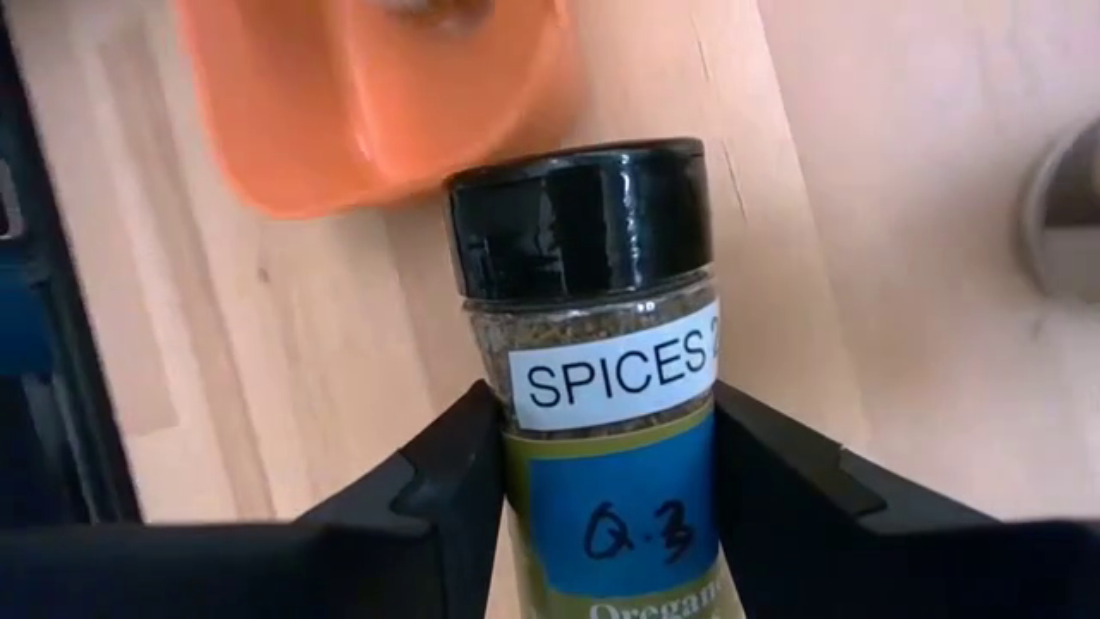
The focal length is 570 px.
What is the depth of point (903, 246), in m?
0.16
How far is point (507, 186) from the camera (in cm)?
8.0
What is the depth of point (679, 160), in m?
0.08
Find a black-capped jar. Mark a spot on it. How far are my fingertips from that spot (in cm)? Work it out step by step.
Where the fingertips would meet: pixel (600, 406), depth ≈ 10.9 cm
Black-capped jar: pixel (592, 327), depth ≈ 8.1 cm
Ahead = object depth − fingertip depth = 8.1 − 10.9 = -2.8 cm
Right of the fingertips ≈ -0.4 cm
Down from the fingertips ≈ -1.6 cm
Distance = √(ahead² + right² + down²) = √((-2.8)² + (-0.4)² + (-1.6)²) = 3.2 cm
